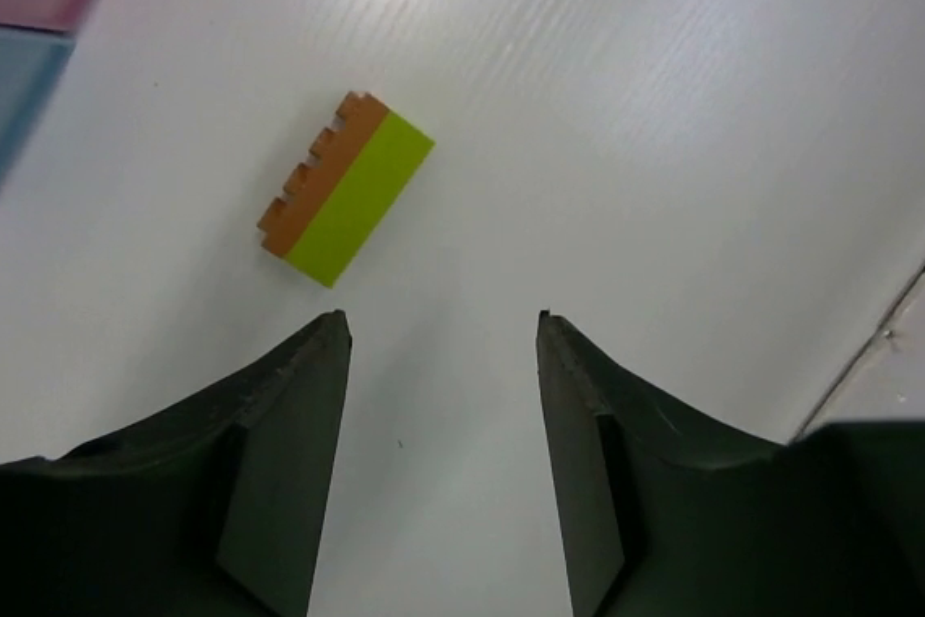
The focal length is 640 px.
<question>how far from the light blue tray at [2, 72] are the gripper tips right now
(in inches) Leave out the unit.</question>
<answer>6.1</answer>
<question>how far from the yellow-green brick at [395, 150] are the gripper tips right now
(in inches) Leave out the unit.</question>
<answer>3.4</answer>
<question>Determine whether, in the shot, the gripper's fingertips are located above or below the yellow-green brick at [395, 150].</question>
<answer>below</answer>
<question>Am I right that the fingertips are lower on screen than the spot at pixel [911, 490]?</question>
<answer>no</answer>
